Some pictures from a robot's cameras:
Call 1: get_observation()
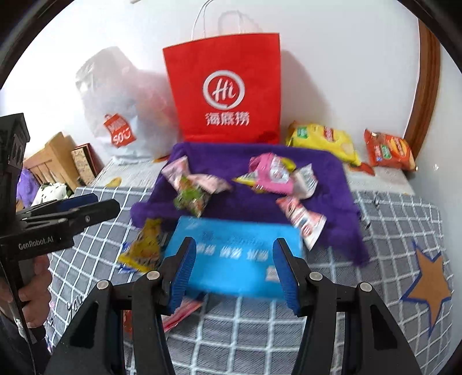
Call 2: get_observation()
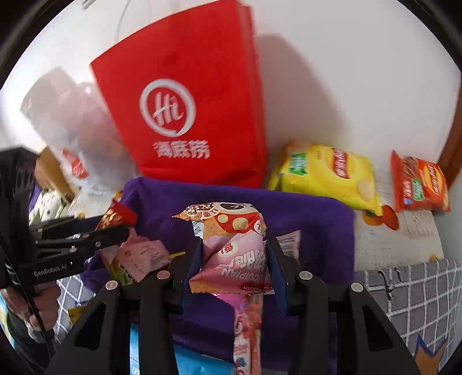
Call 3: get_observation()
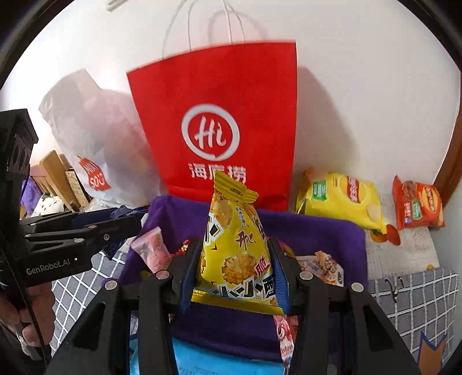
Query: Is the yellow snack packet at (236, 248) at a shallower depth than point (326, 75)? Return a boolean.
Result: true
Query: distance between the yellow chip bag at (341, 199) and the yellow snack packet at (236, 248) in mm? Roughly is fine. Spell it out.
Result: two hundred sixty-five millimetres
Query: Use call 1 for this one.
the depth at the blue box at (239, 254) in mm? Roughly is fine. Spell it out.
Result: one hundred eighty-two millimetres
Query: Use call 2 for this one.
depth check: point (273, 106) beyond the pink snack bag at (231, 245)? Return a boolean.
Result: true
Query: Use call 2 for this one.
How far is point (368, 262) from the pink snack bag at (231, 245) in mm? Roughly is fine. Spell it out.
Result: two hundred four millimetres
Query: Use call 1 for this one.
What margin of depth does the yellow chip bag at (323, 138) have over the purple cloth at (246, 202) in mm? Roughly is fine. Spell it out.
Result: sixty-five millimetres
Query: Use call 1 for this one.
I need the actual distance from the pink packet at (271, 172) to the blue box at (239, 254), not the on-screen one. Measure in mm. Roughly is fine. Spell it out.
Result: one hundred thirty-six millimetres
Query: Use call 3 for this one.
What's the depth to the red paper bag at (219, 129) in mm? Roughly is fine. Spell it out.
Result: two hundred twenty-three millimetres
